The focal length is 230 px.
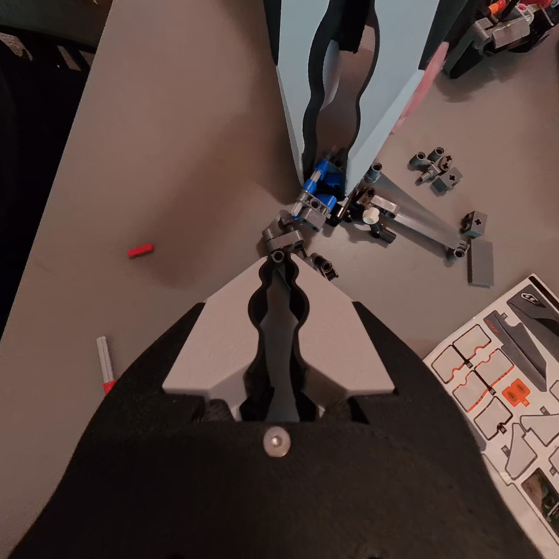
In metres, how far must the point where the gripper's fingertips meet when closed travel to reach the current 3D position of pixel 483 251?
0.145

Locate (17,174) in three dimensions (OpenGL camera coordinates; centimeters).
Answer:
(-26.5, 10.6, -23.7)

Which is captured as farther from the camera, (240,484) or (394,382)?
(394,382)

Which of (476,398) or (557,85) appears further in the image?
(557,85)

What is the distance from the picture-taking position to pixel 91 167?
165mm

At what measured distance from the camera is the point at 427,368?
0.069m

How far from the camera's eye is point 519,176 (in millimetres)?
182

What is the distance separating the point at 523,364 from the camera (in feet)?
0.499

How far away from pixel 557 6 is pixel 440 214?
183mm

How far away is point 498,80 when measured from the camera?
0.651 feet

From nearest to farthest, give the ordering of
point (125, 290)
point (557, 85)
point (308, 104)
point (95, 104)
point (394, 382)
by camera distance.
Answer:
1. point (394, 382)
2. point (308, 104)
3. point (125, 290)
4. point (95, 104)
5. point (557, 85)

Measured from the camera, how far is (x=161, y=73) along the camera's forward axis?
182mm

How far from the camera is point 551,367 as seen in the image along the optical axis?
6.00 inches

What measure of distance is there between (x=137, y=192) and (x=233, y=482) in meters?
0.180

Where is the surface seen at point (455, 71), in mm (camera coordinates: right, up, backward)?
(141, 166, -188)

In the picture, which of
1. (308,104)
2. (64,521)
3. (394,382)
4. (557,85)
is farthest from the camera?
(557,85)

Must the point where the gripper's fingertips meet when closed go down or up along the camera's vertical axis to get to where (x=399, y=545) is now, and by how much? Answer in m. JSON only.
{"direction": "down", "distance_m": 0.057}

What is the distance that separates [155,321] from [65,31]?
1.671 feet

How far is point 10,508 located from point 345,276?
0.230 m

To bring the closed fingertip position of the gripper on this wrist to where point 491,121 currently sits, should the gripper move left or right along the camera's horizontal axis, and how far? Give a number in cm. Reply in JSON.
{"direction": "right", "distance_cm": 17.1}

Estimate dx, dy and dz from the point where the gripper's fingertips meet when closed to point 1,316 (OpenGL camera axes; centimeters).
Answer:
(-32.7, -5.8, -12.3)

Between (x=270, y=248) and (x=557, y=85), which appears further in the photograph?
(x=557, y=85)

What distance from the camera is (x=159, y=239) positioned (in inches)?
6.25

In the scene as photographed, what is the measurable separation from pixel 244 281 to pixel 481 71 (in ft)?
0.900

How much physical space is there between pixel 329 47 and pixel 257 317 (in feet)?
0.496

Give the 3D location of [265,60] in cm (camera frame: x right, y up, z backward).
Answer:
(-1.1, 17.8, -19.0)

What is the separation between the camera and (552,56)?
0.206 m
